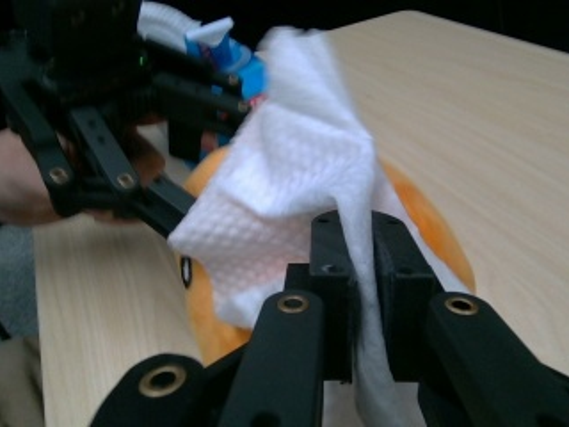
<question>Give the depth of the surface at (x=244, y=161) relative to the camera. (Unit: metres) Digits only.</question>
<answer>0.126</answer>
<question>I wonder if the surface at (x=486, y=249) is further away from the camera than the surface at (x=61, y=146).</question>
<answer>yes</answer>
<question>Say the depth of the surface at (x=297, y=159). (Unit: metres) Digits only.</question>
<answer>0.116</answer>
